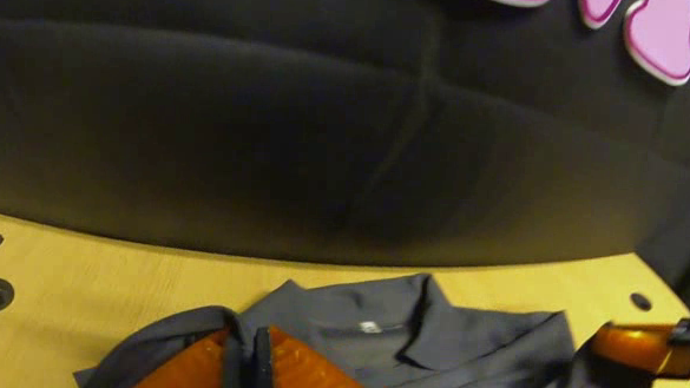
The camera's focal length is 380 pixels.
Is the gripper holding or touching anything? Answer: The orange gripper parts at the bottom are against the dark grey fabric, but it isn't clear whether they are gripping it.
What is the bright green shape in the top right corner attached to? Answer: It's pink, not green, and it's on the black surface.
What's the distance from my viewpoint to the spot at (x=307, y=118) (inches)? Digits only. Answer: 9.1
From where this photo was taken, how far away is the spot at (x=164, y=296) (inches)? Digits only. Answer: 11.8
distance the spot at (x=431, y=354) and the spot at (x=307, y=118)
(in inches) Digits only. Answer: 9.6
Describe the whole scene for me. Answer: A dark grey garment with a collar lies on a light, wood-coloured surface, with shiny orange gripper parts near the bottom edge. Behind it is a large black surface with pink, white-edged shapes at the top right. A few dark round spots can be seen near the left and right sides of the light surface.
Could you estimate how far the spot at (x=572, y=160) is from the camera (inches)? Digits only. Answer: 11.6
